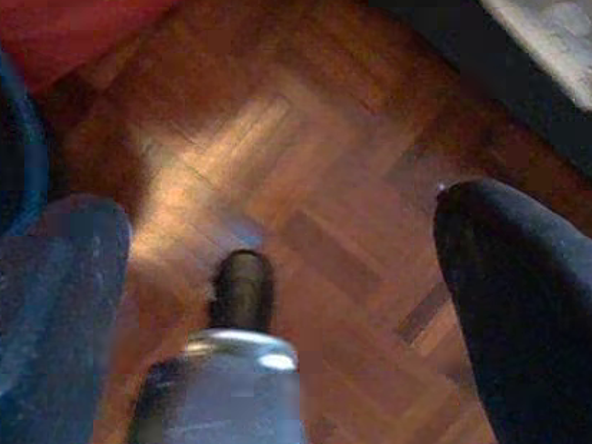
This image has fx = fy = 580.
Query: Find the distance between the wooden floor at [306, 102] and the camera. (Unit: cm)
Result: Somewhere near 64.3 cm.
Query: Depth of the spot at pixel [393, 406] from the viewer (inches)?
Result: I'd say 26.0 in.
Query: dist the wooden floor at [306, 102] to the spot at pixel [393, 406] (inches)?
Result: 14.2 in
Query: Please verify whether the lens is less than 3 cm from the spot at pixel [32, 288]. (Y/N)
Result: N.
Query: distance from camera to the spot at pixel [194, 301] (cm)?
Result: Roughly 64.9 cm.
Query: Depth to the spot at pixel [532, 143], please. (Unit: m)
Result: The depth is 0.659 m.
